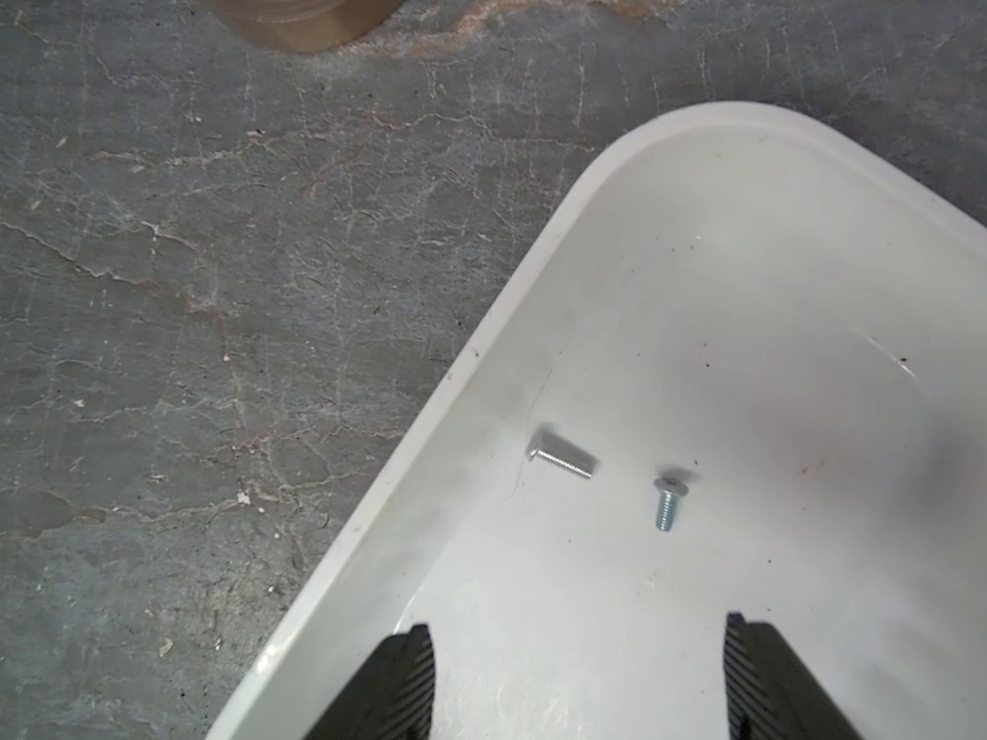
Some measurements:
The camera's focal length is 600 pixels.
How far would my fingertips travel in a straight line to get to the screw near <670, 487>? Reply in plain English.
About 0.112 m straight-line.
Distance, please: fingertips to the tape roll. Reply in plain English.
I estimate 0.219 m.
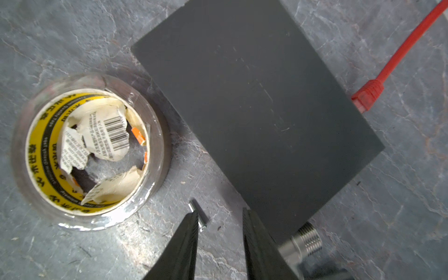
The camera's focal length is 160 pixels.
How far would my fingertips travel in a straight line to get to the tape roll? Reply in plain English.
About 0.124 m straight-line.
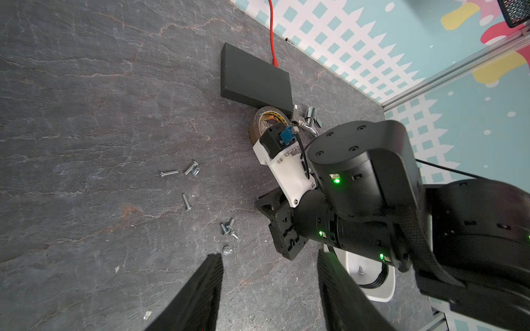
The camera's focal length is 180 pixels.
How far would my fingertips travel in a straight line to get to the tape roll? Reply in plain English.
About 0.314 m straight-line.
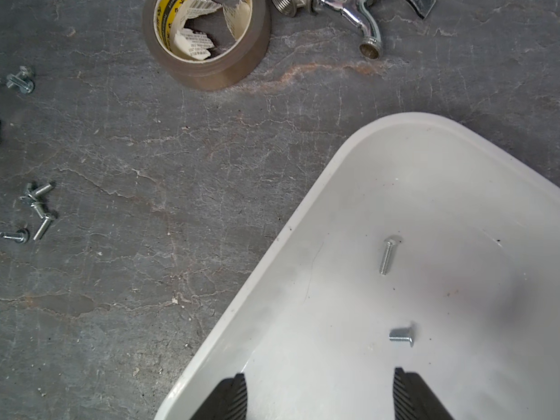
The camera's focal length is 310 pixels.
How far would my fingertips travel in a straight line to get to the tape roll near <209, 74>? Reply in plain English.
About 0.224 m straight-line.
